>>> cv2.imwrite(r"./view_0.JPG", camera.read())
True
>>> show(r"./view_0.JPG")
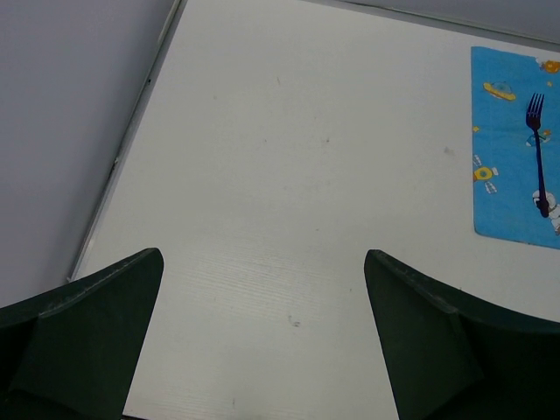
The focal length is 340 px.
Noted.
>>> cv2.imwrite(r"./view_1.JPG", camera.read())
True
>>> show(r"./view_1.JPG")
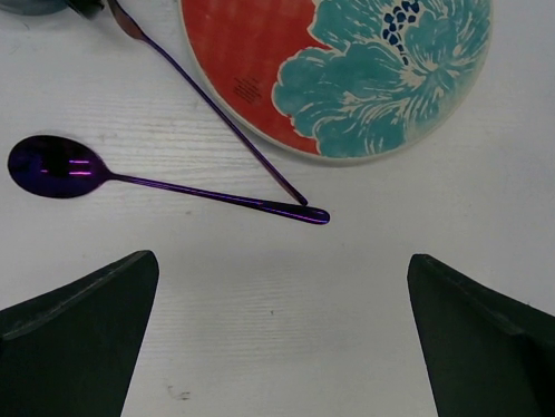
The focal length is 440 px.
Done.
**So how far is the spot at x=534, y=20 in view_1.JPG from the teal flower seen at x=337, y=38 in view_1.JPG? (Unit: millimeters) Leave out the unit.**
165

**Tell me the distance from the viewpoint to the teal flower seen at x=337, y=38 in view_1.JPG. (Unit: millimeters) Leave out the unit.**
300

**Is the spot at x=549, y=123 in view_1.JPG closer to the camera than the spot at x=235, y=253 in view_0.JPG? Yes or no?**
Yes.

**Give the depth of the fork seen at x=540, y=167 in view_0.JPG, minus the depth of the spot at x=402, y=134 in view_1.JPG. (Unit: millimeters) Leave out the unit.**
231

